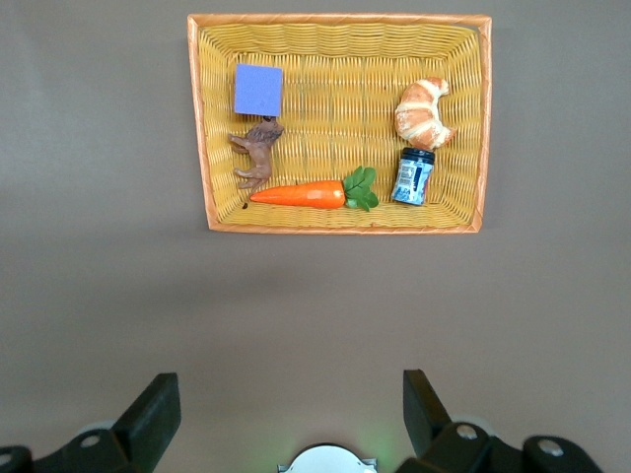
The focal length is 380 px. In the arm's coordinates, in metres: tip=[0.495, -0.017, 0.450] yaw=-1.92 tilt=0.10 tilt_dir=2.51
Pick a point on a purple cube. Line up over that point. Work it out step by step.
Purple cube: at (259, 83)
Spot straight below the gripper: (315, 219)
Error right in the picture ≈ -0.070 m
Error up in the picture ≈ 0.187 m
Picture right, in the arm's axes = (cos(yaw), sin(yaw)) = (cos(-1.92), sin(-1.92)) = (-0.342, -0.940)
Picture up, in the arm's axes = (-sin(yaw), cos(yaw)) = (0.940, -0.342)
Move = error right × picture right + error up × picture up = -0.070 × (-0.342, -0.940) + 0.187 × (0.940, -0.342) = (0.200, 0.002) m
New position = tip + move = (0.495, -0.017) + (0.200, 0.002) = (0.695, -0.015) m
Distance to move = √(0.200² + 0.002²) = 0.200 m
Lined up before the move (within 0.02 m)? 0.200 ≥ 0.02, so no
